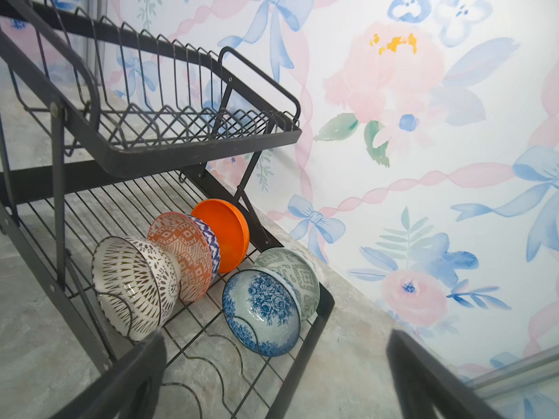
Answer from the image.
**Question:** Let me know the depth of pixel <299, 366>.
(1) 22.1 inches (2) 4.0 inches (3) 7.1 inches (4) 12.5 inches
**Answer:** 4

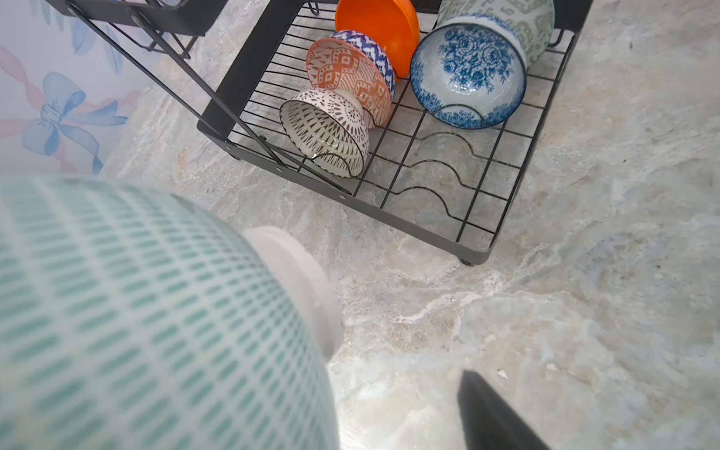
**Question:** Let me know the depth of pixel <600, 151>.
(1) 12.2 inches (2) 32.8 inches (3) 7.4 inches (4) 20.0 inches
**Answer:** 1

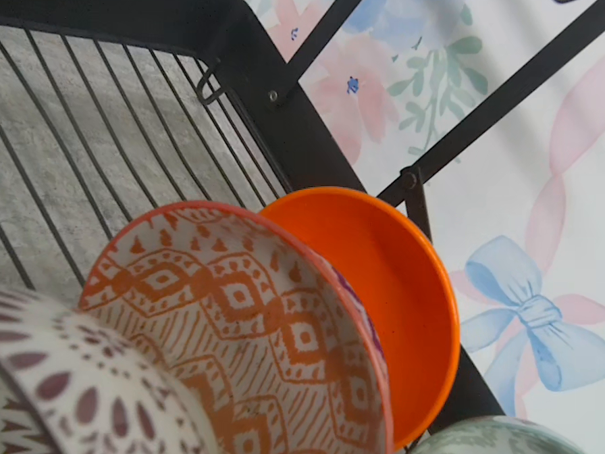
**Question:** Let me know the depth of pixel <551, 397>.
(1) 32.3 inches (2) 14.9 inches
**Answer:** 2

